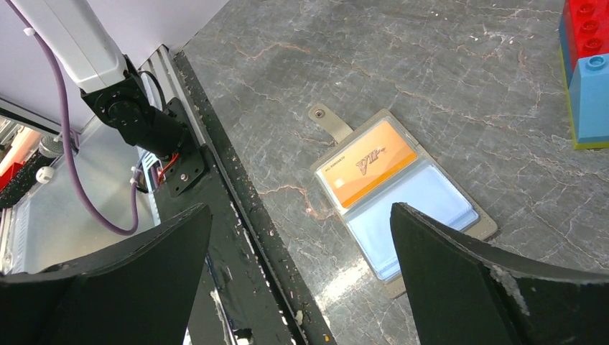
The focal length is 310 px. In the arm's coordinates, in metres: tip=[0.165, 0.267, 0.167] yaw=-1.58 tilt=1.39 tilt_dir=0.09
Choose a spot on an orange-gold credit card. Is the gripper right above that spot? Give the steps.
Orange-gold credit card: pixel (379, 154)
Going straight down, the gripper lands at: (384, 263)
Offset right in the image ≈ 0.008 m
Offset up in the image ≈ 0.103 m
Image right, in the arm's axes = (cos(yaw), sin(yaw)) = (cos(-1.58), sin(-1.58)) = (-0.009, -1.000)
Image up, in the arm's axes = (-sin(yaw), cos(yaw)) = (1.000, -0.009)
Move = offset right · image right + offset up · image up = 0.008 · (-0.009, -1.000) + 0.103 · (1.000, -0.009) = (0.103, -0.009) m
Goal = tip + move = (0.165, 0.267) + (0.103, -0.009) = (0.268, 0.258) m
Distance to move = √(0.103² + (-0.009)²) = 0.103 m
Lined up (within 0.02 m)? 0.103 ≥ 0.02, so no
